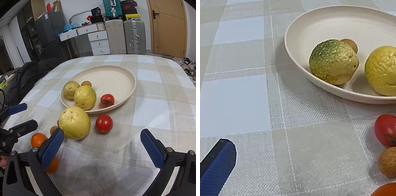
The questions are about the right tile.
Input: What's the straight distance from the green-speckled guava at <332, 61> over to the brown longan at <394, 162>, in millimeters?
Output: About 102 mm
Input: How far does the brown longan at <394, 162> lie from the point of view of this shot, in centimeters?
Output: About 14.1 cm
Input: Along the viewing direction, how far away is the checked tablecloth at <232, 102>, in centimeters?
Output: About 19.8 cm
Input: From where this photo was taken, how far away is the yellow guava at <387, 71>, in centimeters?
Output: About 18.7 cm
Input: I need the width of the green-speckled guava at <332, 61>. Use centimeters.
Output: About 4.5 cm
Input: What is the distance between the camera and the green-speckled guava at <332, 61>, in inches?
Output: About 7.5 in
